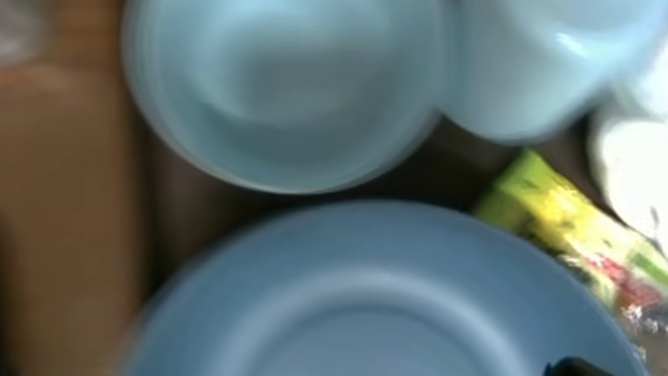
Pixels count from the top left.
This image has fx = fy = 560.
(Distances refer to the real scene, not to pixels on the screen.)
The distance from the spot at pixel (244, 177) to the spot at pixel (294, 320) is 3 inches.
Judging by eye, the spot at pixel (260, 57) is 10 inches from the camera.
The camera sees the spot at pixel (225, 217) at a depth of 10 inches.
